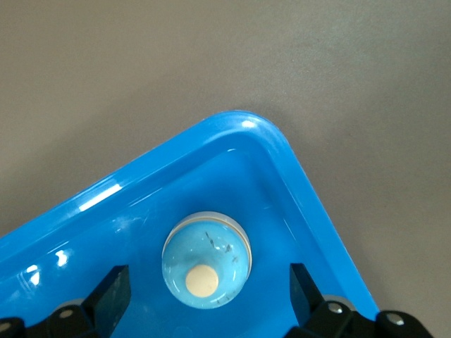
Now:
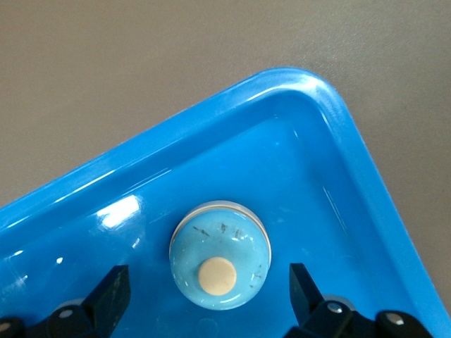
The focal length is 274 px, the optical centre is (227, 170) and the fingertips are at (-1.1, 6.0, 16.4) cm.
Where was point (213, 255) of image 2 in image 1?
[198, 262]
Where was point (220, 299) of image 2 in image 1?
[205, 300]
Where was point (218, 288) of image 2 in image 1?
[202, 291]
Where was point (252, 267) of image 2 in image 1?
[232, 272]
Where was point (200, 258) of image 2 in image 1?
[187, 265]
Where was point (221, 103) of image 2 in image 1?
[194, 136]
